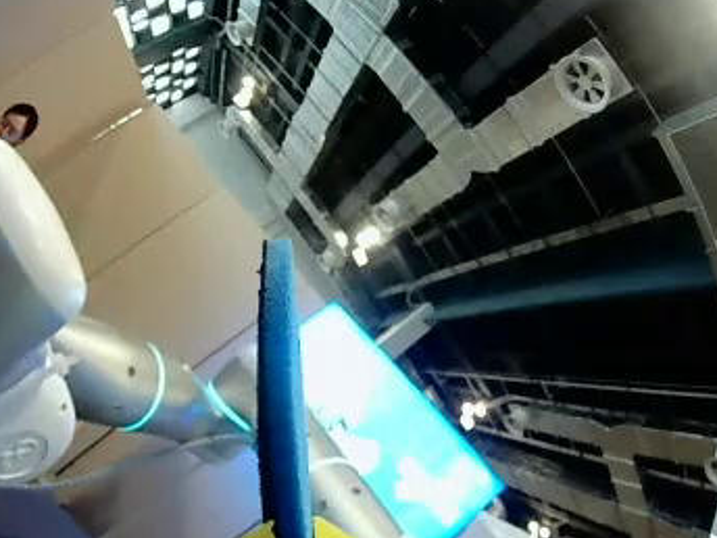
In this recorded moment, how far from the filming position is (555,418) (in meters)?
6.839

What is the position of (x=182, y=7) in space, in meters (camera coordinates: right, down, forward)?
(-3.029, -5.109, 6.791)

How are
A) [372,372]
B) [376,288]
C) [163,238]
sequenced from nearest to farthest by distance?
[372,372] < [163,238] < [376,288]

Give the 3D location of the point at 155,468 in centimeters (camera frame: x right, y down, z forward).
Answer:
(-98.6, 94.9, 182.1)

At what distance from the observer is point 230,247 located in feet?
7.590

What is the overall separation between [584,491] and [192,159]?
8.131m

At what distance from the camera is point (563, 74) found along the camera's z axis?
12.824ft

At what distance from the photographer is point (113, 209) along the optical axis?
2243 mm

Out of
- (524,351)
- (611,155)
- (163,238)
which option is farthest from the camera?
(524,351)

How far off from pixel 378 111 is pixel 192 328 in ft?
17.594

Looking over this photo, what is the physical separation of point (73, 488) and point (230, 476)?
85.0 cm

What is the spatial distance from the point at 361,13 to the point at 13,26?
4799 mm

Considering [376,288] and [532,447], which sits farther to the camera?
[376,288]

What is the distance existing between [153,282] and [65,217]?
28.63 inches

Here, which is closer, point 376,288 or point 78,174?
point 78,174

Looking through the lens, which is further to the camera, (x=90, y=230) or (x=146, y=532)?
(x=90, y=230)

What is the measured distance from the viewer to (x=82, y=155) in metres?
2.309

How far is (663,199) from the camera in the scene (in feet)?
13.232

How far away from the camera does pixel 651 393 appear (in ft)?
16.568

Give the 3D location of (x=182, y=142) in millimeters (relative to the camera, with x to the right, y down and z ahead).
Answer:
(-1035, -805, 2469)

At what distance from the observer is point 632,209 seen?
4436mm

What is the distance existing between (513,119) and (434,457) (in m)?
4.353

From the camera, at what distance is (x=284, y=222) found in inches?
367.49
